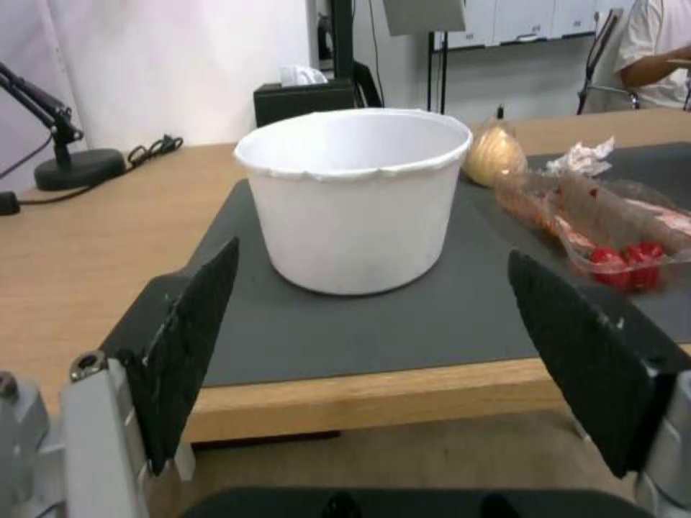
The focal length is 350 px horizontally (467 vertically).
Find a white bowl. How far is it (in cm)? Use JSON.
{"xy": [353, 198], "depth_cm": 27.2}
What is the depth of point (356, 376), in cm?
25.0
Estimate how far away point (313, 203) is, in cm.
27.8
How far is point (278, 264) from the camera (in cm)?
33.7
